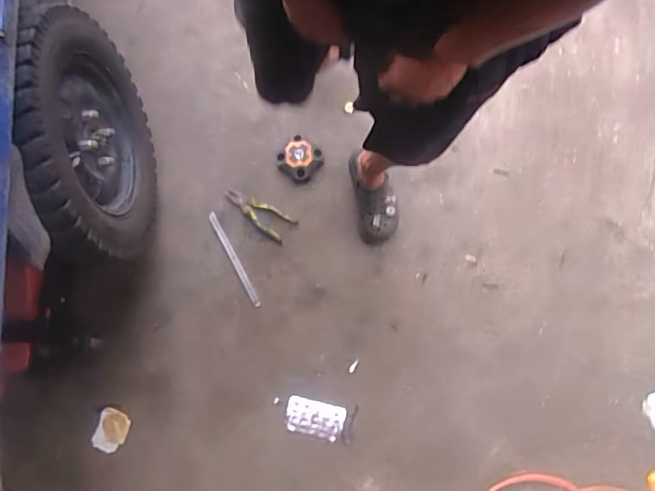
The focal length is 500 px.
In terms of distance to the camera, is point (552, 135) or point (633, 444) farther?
point (552, 135)

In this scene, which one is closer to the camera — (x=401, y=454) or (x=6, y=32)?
(x=6, y=32)

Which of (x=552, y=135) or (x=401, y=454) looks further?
(x=552, y=135)

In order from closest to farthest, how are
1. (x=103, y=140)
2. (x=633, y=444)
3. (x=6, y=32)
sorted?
(x=6, y=32) → (x=103, y=140) → (x=633, y=444)

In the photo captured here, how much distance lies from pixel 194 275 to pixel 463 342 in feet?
2.237

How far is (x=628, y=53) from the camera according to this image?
4.423 feet

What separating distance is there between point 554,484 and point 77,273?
1.232 m

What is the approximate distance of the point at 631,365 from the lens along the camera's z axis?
1208 millimetres

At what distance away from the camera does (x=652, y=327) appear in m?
1.217

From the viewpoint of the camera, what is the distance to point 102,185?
1.017 metres

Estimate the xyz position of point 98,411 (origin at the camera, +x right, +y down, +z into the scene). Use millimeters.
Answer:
(-546, 396, 1171)

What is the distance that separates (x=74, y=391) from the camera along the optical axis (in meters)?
1.149

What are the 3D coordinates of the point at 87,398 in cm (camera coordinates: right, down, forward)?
(-56.8, 36.1, 116.3)

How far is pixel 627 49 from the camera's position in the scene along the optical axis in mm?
1347

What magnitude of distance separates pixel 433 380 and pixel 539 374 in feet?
0.824

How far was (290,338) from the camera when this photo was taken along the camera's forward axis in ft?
3.996

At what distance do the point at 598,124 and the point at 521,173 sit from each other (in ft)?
0.836

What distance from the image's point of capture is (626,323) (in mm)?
1219

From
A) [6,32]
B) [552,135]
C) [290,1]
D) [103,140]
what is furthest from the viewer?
[552,135]

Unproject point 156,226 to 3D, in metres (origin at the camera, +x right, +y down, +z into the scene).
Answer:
(-0.444, -0.048, 1.275)

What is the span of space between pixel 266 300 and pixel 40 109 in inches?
25.28

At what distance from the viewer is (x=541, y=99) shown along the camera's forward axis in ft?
4.347

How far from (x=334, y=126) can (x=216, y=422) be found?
0.792m
